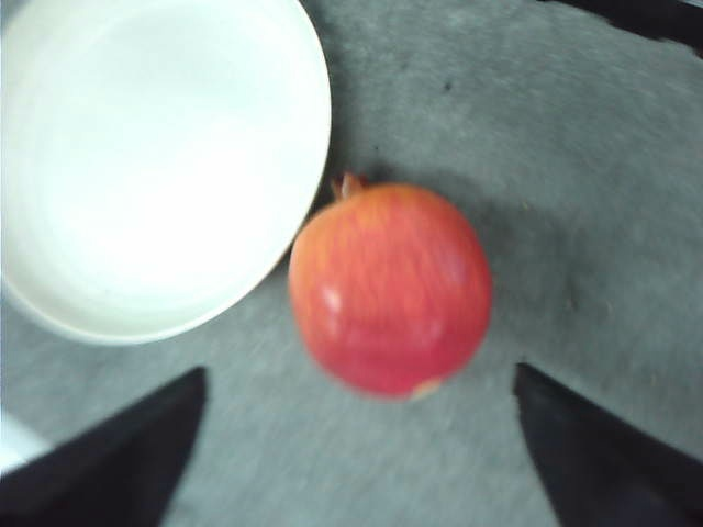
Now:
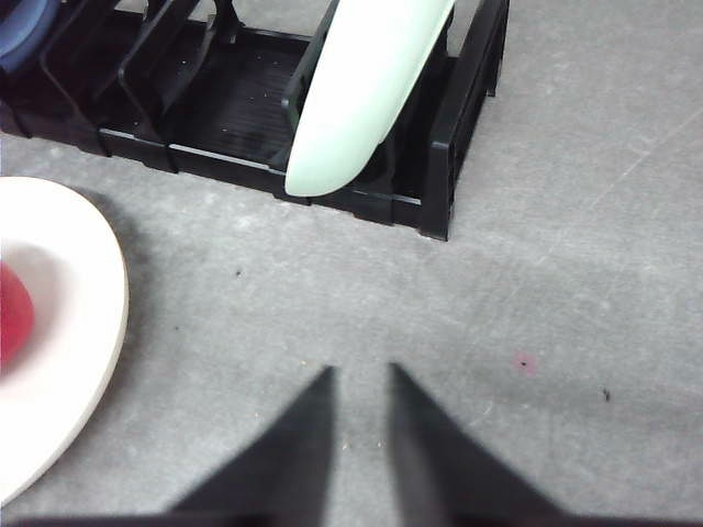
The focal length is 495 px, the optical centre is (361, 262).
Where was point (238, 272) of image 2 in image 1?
[448, 86]
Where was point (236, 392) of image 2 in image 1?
hidden
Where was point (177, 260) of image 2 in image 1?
[373, 64]
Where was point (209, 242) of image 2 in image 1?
[412, 42]
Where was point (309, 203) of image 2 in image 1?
[544, 1]
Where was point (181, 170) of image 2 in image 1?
out of view
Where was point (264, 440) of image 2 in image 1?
on the gripper
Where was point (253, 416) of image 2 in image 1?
hidden
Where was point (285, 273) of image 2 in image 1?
[508, 94]
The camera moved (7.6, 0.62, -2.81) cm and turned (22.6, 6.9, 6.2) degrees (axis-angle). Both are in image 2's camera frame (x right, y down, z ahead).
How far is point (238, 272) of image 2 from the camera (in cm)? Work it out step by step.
Same point in image 1: (448, 86)
Lens distortion: small
Corrected for the turn = (448, 86) rotated by (-22.6, -6.9, -6.2) degrees = (376, 284)
Disparity in x = 376 − 238 = 138 px
Pixels from centre = 376 − 361 = 15 px
Depth = (focal length × move right − pixels from centre × move ahead) / disparity = (495 × 7.6 − 15 × (-2.81)) / 138 = (3762 − (-42.15)) / 138 = 3804.15 / 138 = 27.6 cm
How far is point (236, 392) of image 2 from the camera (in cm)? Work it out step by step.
Same point in image 1: hidden, so can't triangulate
Estimated depth ≈ 24.7 cm
